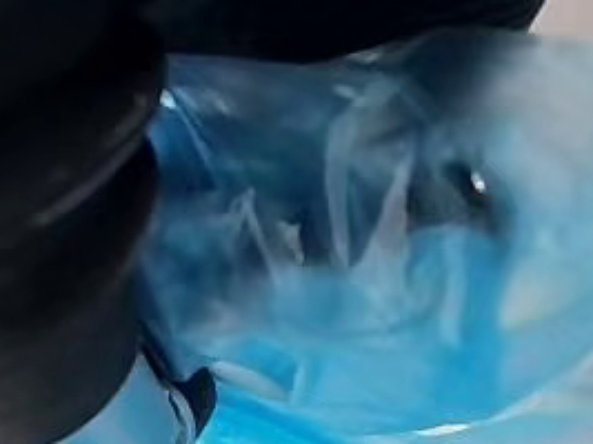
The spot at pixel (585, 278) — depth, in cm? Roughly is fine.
13
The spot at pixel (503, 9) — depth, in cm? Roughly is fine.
9
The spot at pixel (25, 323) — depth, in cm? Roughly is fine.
6
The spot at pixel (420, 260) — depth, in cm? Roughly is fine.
11
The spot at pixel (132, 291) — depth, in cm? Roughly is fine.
8
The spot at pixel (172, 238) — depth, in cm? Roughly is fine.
10
